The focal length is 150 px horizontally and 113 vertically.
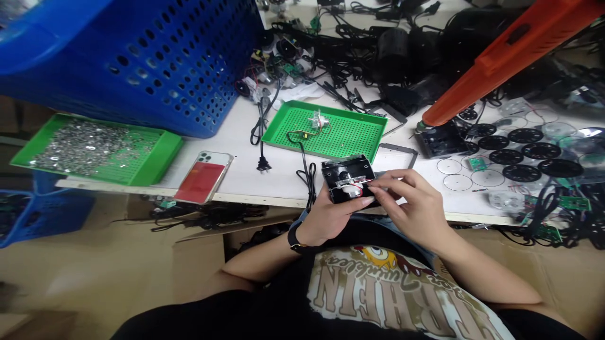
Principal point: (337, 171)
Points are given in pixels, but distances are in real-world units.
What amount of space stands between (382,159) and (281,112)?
277 millimetres

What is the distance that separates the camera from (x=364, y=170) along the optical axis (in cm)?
23.8

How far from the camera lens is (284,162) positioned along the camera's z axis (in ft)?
1.131

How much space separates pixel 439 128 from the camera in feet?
1.127

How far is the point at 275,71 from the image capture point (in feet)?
1.242

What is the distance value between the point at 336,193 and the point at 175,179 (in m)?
0.374

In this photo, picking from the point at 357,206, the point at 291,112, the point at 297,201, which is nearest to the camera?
the point at 357,206

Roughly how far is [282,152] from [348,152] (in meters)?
0.150

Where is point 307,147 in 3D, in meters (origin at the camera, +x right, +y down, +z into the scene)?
(-0.067, -0.070, 0.340)

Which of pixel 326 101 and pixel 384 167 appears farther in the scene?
pixel 326 101

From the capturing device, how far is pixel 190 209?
1.967 feet

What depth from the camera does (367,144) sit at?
347 millimetres

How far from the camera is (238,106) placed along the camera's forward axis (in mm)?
387

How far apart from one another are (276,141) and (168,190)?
0.883 ft

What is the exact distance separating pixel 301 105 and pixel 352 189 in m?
0.304

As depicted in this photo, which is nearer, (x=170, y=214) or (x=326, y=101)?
(x=326, y=101)

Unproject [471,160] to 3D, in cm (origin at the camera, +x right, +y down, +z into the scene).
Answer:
(29.2, -3.2, 33.2)

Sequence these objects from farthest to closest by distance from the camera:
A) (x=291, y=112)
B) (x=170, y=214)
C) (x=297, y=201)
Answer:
(x=170, y=214), (x=291, y=112), (x=297, y=201)

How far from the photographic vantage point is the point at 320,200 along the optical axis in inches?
8.89

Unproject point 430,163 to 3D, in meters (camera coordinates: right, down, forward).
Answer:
(0.209, -0.025, 0.345)

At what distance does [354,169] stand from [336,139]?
5.56 inches

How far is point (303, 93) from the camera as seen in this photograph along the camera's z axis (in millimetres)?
373

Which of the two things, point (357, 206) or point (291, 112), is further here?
point (291, 112)
